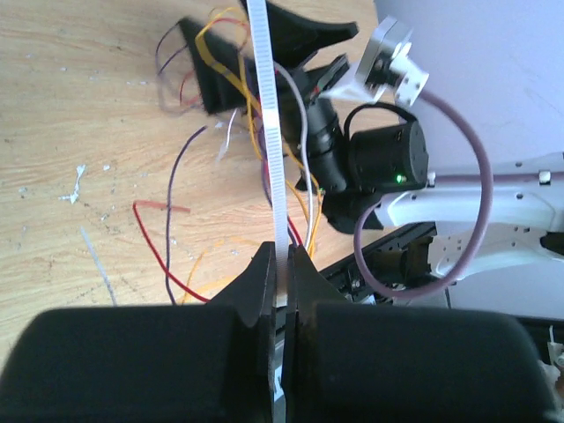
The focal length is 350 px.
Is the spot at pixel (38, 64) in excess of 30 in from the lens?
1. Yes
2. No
2. No
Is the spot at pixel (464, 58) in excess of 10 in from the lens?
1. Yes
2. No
1. Yes
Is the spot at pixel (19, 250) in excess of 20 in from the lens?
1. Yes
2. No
2. No
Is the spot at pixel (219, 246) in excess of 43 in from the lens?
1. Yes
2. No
2. No
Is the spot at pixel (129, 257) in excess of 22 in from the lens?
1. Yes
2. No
2. No
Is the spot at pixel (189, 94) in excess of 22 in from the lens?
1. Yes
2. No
2. No
